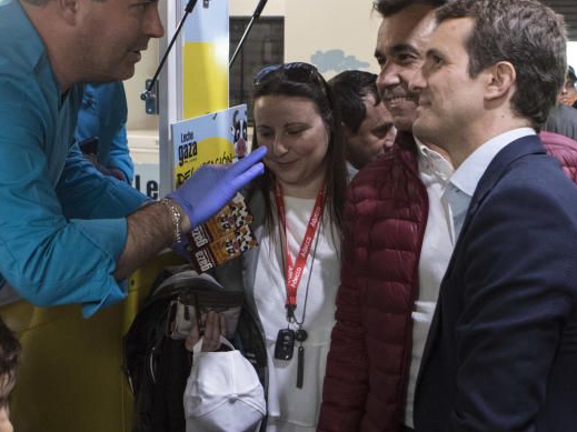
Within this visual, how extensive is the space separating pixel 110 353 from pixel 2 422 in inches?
50.5

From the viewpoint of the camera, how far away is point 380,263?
2527 millimetres

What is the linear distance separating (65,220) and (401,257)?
37.6 inches

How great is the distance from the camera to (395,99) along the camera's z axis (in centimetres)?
289

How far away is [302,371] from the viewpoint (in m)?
2.85

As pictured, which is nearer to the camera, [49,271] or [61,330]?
[49,271]

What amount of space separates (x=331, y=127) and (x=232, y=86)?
6856 millimetres

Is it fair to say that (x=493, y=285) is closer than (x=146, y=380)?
Yes

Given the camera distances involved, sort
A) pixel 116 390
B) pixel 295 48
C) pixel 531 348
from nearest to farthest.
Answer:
1. pixel 531 348
2. pixel 116 390
3. pixel 295 48

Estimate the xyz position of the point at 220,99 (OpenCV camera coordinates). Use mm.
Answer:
(-301, -517, 3956)

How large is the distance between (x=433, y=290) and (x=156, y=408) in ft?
3.07

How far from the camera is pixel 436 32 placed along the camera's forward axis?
216cm

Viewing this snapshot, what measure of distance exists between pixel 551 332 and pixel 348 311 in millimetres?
906

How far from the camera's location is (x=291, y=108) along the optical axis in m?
2.99

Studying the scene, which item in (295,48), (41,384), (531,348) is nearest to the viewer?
(531,348)

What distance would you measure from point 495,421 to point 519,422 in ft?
0.17

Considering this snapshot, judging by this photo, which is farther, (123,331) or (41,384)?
(123,331)

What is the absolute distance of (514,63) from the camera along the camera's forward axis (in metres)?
2.06

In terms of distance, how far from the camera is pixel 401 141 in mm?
2670

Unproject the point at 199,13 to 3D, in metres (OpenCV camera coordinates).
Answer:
(-0.37, -0.83, 3.67)

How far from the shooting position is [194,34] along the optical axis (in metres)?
3.66

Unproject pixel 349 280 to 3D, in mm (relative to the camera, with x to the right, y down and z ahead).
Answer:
(178, 190, 2664)

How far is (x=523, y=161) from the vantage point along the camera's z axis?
1928 millimetres
